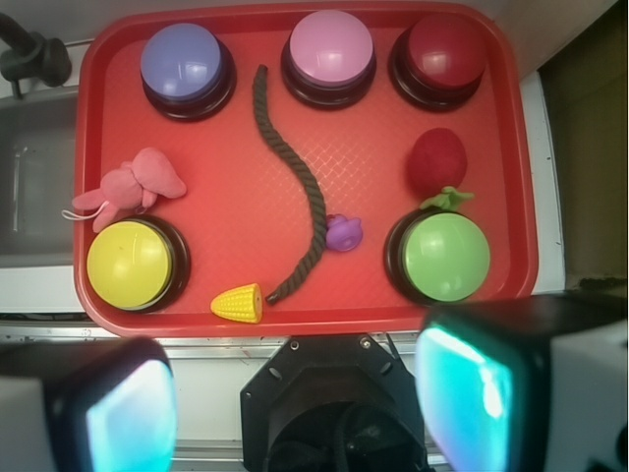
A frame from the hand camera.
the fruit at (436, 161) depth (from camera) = 258 millimetres.
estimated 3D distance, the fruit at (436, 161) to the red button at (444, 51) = 99 millimetres.
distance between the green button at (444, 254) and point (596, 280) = 156 millimetres.
